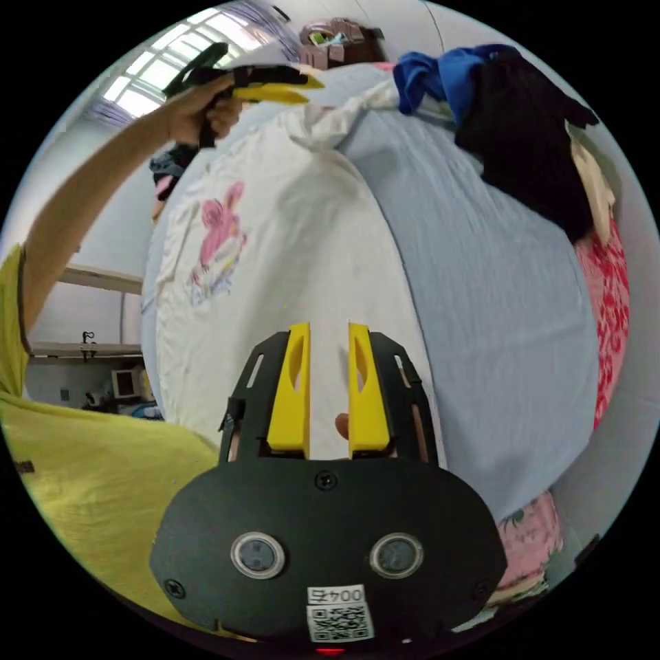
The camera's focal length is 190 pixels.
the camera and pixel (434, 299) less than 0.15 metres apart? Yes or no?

no

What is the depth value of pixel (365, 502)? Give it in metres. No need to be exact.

0.04 metres

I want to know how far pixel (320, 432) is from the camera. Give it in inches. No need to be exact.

9 inches

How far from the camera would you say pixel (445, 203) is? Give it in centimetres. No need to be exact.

18 centimetres

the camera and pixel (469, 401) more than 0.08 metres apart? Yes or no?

yes

